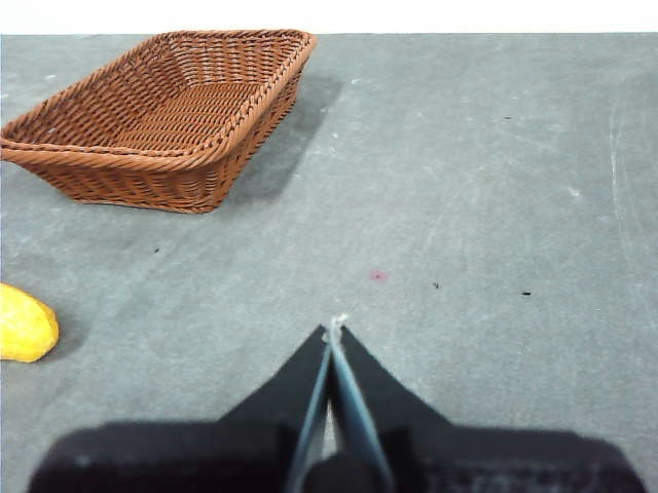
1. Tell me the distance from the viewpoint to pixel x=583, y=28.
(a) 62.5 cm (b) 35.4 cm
a
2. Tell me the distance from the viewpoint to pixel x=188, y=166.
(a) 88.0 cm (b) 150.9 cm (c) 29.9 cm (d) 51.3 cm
c
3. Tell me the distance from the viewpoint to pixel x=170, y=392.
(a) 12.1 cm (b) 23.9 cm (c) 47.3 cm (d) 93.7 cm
b
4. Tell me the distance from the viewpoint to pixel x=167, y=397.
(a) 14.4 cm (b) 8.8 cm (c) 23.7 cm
c
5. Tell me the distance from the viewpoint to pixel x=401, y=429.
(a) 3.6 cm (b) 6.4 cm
b
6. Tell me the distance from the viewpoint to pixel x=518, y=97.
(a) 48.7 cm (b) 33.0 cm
a
